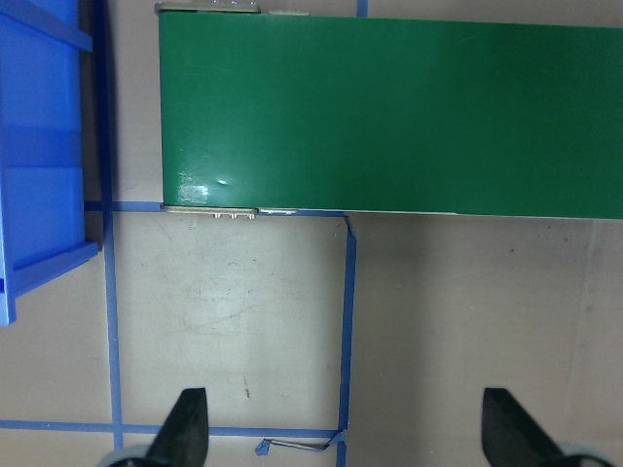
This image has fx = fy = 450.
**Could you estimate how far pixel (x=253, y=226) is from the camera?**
44.5cm from the camera.

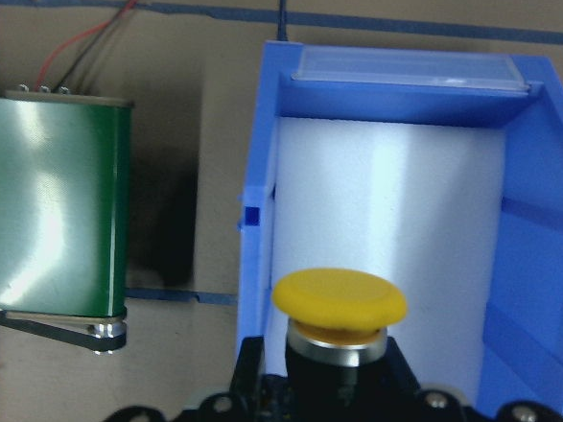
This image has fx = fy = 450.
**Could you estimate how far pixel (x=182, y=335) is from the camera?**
37.6cm from the camera.

